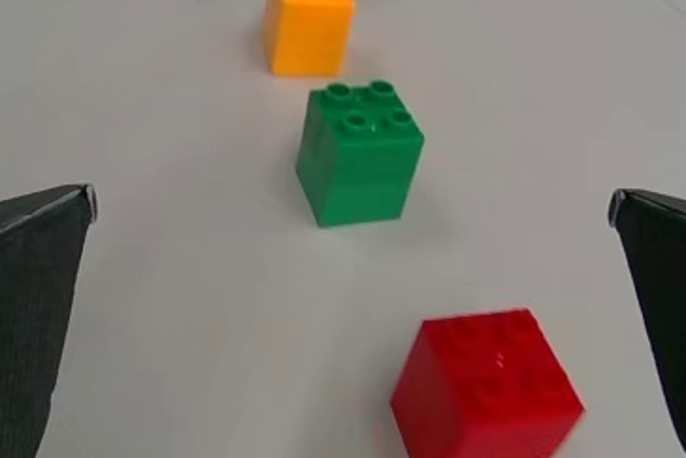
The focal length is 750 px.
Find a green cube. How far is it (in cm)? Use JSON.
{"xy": [359, 147], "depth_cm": 23.2}
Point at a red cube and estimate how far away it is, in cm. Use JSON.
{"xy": [483, 402], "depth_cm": 16.3}
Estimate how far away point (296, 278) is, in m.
0.234
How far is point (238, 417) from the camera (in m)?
0.193
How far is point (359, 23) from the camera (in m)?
0.362
